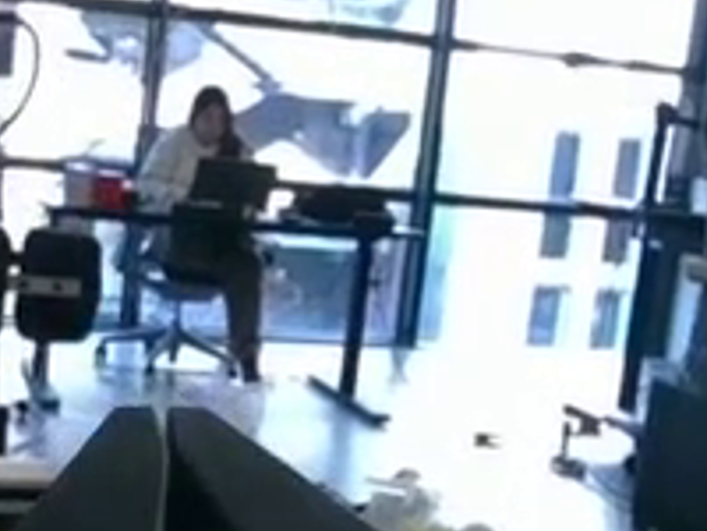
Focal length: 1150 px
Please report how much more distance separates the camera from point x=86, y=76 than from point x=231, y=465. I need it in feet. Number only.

14.3

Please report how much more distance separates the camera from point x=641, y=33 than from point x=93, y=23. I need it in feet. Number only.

2.9

